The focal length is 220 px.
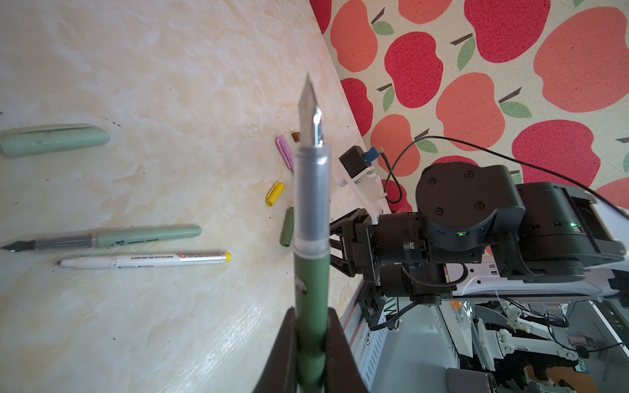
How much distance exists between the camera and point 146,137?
223 millimetres

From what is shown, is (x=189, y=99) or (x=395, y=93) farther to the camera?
(x=395, y=93)

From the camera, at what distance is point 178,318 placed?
202mm

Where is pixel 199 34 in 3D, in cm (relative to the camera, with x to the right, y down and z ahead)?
(-15.5, -20.7, 30.9)

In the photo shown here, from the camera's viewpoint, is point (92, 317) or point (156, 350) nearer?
point (92, 317)

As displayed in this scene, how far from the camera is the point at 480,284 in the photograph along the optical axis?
38.0 centimetres

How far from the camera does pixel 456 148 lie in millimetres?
618

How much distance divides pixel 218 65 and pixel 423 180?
31.1cm

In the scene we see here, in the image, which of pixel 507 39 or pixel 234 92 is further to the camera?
pixel 507 39

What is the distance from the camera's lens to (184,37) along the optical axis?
0.288 metres

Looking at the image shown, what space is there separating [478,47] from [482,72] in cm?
5.6

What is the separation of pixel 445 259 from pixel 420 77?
55.7cm

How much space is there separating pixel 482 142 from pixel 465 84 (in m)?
0.150

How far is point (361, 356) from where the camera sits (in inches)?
15.16

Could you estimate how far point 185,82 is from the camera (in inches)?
10.74

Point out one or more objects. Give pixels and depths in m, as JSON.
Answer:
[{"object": "dark green pen", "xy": [311, 272], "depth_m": 0.066}, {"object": "table", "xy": [136, 68], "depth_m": 0.233}]

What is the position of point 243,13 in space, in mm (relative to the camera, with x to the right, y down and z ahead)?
(-120, -303, 399)

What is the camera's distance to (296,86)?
0.471 m
